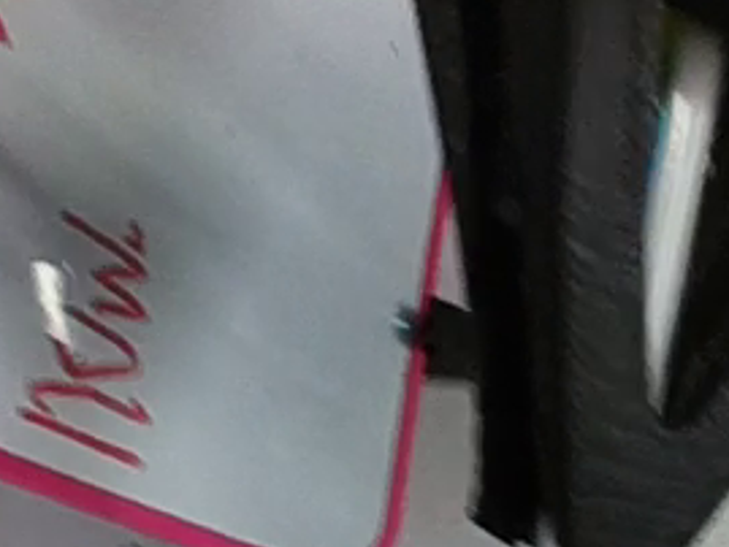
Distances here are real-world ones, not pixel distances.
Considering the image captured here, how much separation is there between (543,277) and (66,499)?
0.146m

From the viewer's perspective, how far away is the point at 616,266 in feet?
0.273

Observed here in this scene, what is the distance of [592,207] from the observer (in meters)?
0.082

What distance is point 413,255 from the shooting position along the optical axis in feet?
0.962

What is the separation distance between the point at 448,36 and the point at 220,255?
145mm

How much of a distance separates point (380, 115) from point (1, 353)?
15.4 centimetres

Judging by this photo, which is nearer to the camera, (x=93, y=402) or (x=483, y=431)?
(x=483, y=431)

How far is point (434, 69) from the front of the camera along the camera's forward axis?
0.113 m

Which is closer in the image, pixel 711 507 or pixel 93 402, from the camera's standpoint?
pixel 711 507

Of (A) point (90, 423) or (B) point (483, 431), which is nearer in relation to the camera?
(B) point (483, 431)

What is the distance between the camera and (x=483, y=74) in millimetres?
106

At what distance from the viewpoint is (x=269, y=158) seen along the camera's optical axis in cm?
26.6

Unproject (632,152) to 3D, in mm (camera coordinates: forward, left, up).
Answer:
(81, -24, 11)

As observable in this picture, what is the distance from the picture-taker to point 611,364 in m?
0.085

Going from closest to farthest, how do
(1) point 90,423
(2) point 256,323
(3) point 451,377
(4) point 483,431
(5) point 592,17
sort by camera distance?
(5) point 592,17
(4) point 483,431
(1) point 90,423
(2) point 256,323
(3) point 451,377

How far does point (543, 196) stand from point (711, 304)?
0.085 ft

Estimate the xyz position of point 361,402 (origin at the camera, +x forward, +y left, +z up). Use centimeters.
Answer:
(26.0, 0.1, -3.6)

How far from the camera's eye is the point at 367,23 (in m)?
0.314

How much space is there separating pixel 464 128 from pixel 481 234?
0.013m

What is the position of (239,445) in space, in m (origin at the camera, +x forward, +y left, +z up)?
(0.229, 0.032, -0.043)

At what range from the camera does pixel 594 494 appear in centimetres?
8.6

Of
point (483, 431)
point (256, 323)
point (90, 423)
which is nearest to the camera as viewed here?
point (483, 431)

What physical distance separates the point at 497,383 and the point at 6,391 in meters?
0.133
